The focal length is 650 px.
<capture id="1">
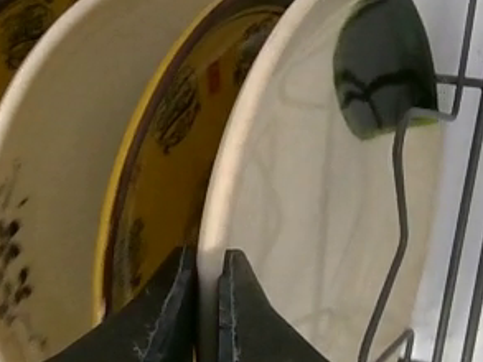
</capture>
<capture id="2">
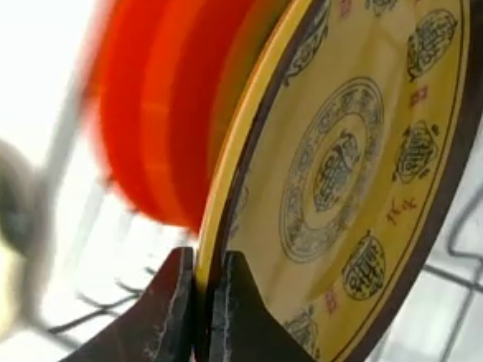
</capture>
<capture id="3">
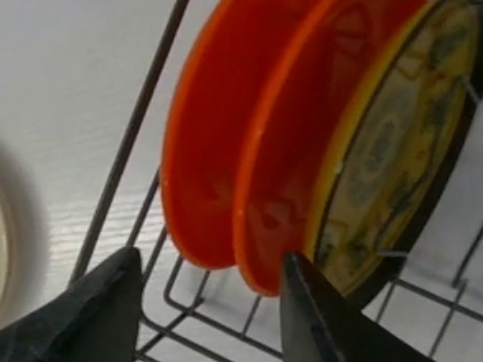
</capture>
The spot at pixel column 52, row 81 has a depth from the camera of 0.387 m.
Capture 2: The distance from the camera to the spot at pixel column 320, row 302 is 0.215 m.
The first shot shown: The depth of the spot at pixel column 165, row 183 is 0.166 m.
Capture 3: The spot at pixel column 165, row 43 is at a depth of 0.368 m.
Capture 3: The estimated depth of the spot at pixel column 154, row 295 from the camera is 0.375 m.
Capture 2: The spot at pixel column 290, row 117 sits 0.173 m from the camera.
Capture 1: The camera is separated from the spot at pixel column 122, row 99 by 0.178 m.
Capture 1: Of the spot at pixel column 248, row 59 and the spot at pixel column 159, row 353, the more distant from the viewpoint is the spot at pixel column 248, row 59.
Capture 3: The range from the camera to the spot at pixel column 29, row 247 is 0.390 m.
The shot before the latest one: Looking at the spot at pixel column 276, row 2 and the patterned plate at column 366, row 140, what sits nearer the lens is the patterned plate at column 366, row 140.
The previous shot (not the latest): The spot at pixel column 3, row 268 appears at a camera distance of 0.427 m.
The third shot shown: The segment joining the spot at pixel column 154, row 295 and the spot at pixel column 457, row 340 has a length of 0.168 m.
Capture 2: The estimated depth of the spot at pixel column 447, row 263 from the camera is 0.338 m.
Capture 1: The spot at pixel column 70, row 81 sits 0.165 m from the camera.
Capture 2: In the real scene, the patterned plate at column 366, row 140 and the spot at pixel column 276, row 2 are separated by 0.078 m, point to point.
